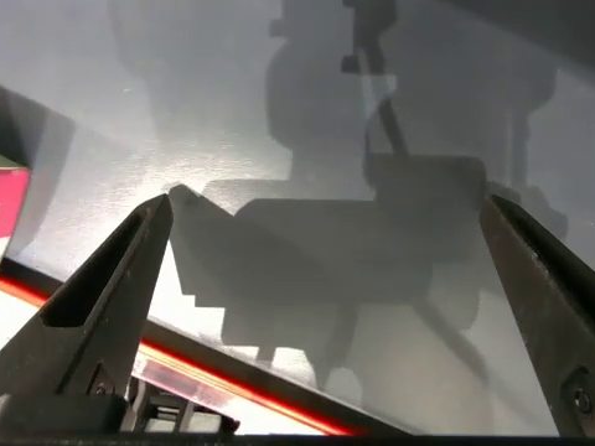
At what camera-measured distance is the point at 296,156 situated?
14.2cm

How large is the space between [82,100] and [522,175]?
155mm

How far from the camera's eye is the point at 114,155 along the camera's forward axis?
0.140 m

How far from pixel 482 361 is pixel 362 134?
99mm

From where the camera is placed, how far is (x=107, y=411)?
6.0cm

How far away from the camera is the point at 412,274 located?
0.151 m

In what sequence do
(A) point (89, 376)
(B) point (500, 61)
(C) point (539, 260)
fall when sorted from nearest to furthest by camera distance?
1. (A) point (89, 376)
2. (C) point (539, 260)
3. (B) point (500, 61)

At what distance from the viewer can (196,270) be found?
0.489ft

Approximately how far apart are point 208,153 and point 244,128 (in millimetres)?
15

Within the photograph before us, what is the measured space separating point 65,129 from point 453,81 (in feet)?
0.439

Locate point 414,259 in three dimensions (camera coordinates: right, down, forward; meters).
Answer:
(0.043, 0.013, 0.150)

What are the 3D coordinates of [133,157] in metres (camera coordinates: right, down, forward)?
(-0.057, -0.023, 0.140)

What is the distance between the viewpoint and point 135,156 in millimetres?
140

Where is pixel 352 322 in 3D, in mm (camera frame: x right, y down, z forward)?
(21, 38, 154)

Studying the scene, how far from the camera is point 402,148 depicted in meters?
0.142

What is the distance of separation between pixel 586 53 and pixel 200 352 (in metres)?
0.174

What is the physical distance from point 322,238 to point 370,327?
3.9 cm

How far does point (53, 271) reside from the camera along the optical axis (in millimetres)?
147

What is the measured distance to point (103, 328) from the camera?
0.078 meters

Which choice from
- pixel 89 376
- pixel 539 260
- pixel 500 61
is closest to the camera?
pixel 89 376

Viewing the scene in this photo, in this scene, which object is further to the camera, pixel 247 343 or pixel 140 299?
pixel 247 343

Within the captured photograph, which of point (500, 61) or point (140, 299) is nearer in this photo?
point (140, 299)

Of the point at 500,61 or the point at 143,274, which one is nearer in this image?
the point at 143,274
